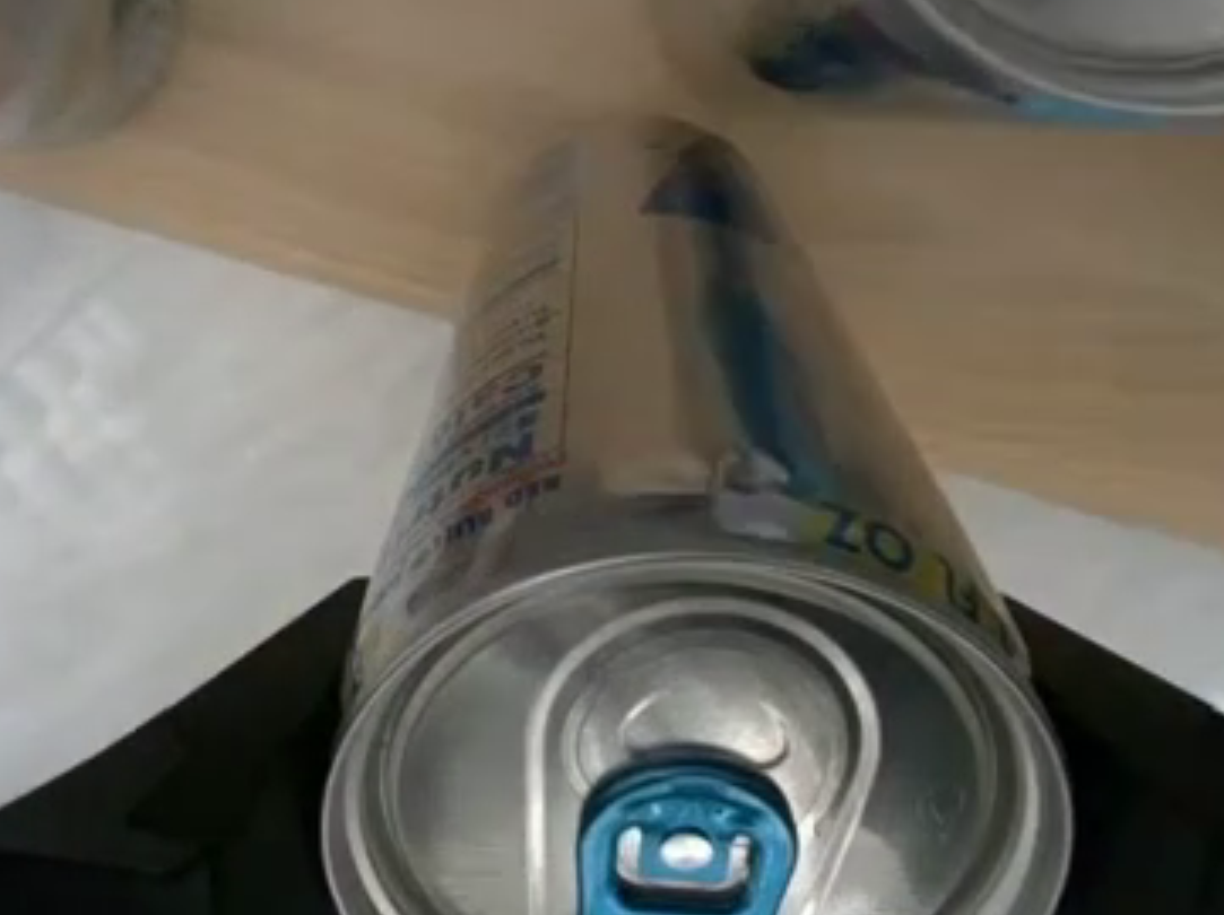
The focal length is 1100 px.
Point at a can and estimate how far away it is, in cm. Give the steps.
Pixel: (700, 811)
Edges: (379, 578), (982, 572)
Span in pixels = √((982 − 379)² + (578 − 572)²) = 603 px
True span ≈ 4.3 cm
Depth = focal length × true span ÷ span in pixels = 1100 × 4.3 ÷ 603 = 7.8 cm
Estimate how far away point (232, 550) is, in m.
0.281
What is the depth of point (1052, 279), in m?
0.205
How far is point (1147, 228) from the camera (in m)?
0.202
